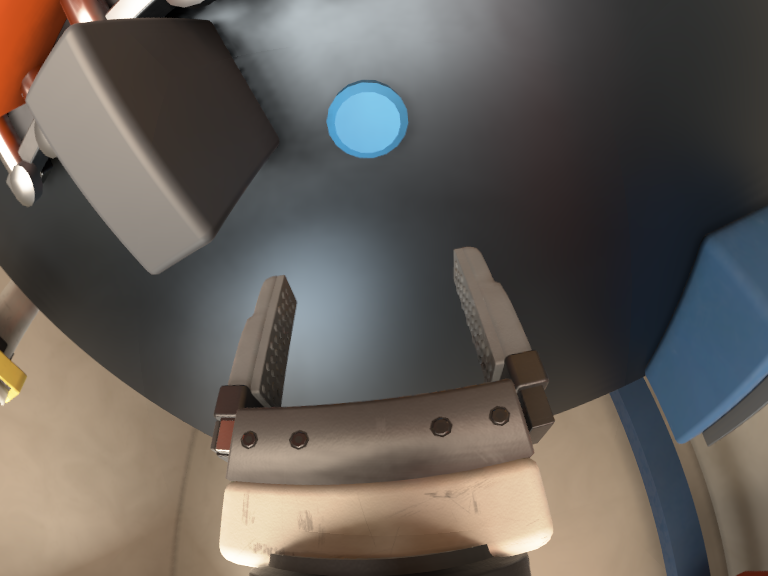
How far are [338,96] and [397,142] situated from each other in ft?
0.172

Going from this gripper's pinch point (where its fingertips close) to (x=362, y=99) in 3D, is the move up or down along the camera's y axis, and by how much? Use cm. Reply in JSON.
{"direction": "up", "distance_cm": 11.7}

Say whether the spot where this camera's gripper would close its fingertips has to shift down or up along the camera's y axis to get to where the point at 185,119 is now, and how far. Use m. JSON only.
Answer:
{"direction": "up", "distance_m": 0.072}

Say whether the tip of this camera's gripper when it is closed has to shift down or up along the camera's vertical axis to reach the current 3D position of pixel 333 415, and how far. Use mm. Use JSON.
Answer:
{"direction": "down", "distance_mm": 34}

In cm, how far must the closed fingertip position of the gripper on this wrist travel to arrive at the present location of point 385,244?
16.7

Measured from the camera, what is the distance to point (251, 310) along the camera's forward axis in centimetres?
34.3

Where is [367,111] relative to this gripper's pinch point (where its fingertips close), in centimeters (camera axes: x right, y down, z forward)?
(-0.5, -11.1, 5.4)

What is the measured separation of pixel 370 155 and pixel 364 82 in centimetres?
5.3

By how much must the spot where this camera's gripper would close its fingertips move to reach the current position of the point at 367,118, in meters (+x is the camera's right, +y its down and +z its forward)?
(-0.005, -0.107, 0.057)

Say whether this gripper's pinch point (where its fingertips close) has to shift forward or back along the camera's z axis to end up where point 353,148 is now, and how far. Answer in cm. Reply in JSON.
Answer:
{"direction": "forward", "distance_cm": 7.2}

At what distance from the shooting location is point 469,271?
0.111 m

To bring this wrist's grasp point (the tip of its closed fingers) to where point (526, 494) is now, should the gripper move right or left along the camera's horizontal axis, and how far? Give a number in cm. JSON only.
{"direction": "right", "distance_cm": 3.3}

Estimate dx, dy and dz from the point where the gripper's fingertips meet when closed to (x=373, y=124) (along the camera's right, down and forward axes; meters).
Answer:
(-0.002, -0.104, 0.061)

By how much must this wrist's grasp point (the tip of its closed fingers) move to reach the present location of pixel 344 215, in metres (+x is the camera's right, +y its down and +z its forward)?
(-0.029, -0.059, 0.139)

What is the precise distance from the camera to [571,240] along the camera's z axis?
0.984 feet

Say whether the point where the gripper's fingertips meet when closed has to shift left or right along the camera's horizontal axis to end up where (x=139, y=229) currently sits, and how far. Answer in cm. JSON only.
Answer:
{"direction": "left", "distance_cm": 10.1}

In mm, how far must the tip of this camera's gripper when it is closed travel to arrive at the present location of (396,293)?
209

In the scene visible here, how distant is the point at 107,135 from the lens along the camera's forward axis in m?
0.077

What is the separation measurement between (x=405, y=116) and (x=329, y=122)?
52 millimetres

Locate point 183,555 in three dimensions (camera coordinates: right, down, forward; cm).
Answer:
(-157.5, 210.1, 147.1)
